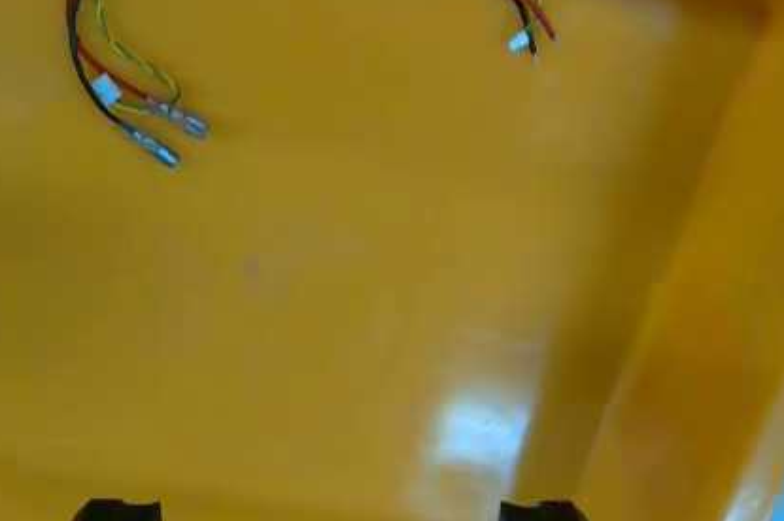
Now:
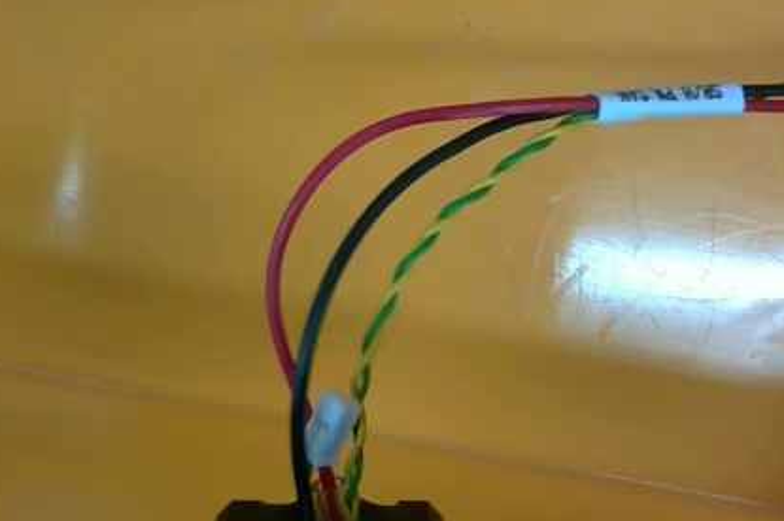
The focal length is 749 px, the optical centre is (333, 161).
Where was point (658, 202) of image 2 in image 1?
[355, 429]
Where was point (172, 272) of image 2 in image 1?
[85, 472]
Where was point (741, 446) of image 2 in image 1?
out of view
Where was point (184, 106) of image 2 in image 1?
[101, 378]
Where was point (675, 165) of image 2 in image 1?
[361, 410]
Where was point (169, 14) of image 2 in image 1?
[97, 333]
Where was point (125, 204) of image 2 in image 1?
[60, 432]
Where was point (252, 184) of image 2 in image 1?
[136, 420]
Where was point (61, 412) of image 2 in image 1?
out of view
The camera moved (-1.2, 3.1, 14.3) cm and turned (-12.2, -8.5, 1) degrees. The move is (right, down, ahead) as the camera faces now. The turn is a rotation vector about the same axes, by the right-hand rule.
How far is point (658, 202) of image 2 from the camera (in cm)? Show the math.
In image 1: (355, 429)
Lens distortion: small
Without the rotation = (355, 429) rotated by (12.2, 8.5, -1) degrees = (467, 261)
Disparity in x = 467 - 658 = -191 px
Pixels from centre = 467 - 333 = 134 px
Depth = (focal length × move right - pixels from centre × move ahead) / disparity = (749 × (-1.2) - 134 × 14.3) / (-191) = (-898.8 - 1916.2) / (-191) = -2815 / (-191) = 14.7 cm
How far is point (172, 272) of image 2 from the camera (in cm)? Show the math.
In image 1: (85, 472)
Lens distortion: small
Without the rotation = (85, 472) rotated by (12.2, 8.5, -1) degrees = (218, 293)
Disparity in x = 218 - 172 = 46 px
Pixels from centre = 218 - 333 = -115 px
Depth = (focal length × move right - pixels from centre × move ahead) / disparity = (749 × (-1.2) - (-115) × 14.3) / 46 = (-898.8 - (-1644.5)) / 46 = 745.7 / 46 = 16.2 cm
